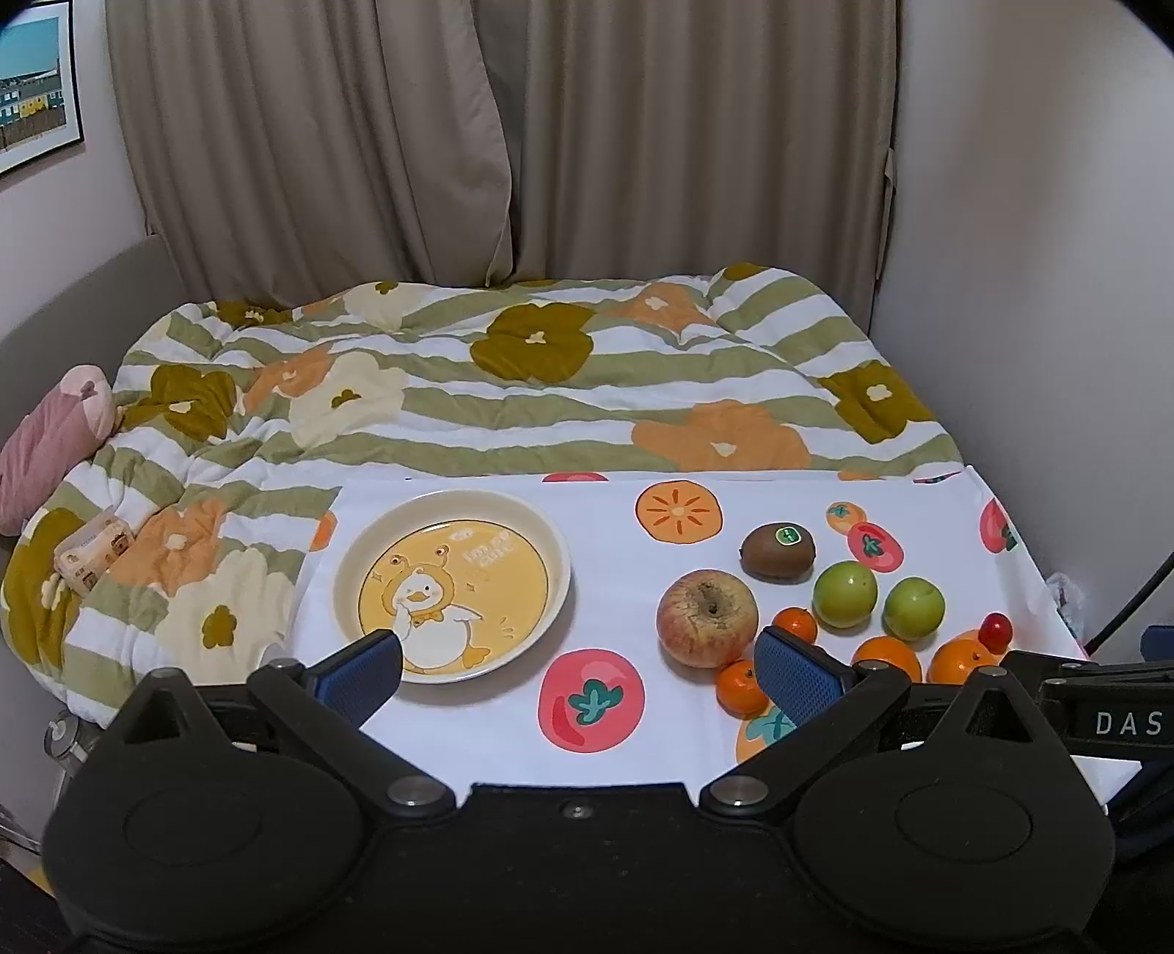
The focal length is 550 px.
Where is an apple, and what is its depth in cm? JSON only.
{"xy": [706, 618], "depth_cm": 36.0}
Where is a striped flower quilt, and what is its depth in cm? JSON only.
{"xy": [514, 382], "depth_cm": 103.2}
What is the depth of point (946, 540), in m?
0.47
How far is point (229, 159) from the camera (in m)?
1.06
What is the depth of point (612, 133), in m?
1.13
